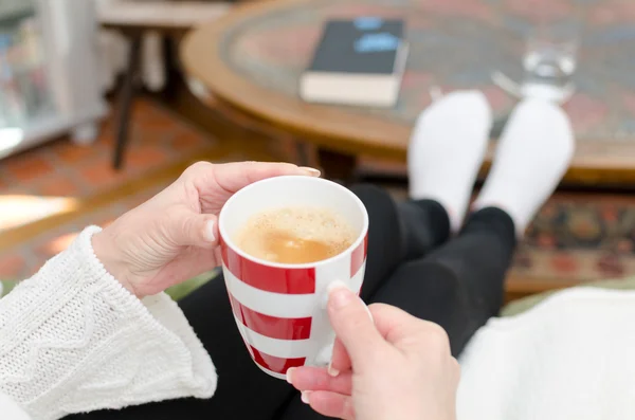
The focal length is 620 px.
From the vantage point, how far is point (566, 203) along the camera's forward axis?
5.87ft

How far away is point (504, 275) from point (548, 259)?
2.33 feet

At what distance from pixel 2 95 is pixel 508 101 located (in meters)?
1.68

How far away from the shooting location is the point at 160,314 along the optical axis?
0.67m

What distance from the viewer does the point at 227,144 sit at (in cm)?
223

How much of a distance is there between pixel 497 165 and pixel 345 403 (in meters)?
0.84

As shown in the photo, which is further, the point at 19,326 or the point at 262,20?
the point at 262,20

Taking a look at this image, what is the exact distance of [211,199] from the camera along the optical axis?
23.7 inches

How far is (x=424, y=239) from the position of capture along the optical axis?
40.9 inches

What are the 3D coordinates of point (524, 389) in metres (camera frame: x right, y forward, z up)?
(0.23, 0.70, -0.20)

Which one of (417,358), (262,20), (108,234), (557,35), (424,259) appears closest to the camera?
(417,358)

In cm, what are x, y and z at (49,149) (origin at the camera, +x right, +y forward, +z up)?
(-95, 222, 21)

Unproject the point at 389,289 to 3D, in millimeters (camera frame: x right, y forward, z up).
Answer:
(94, 807, -103)

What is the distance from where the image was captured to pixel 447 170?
1302 millimetres

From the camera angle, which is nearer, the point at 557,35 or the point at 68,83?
the point at 557,35

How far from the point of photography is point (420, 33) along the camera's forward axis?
137 cm

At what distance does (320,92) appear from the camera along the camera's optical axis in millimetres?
1134

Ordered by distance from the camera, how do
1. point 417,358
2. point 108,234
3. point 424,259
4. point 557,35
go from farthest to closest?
point 557,35 → point 424,259 → point 108,234 → point 417,358

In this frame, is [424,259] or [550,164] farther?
[550,164]

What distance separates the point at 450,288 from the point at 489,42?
0.73 m

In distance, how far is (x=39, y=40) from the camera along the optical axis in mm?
2113

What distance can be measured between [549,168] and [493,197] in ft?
0.39

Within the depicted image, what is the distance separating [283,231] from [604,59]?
3.23ft
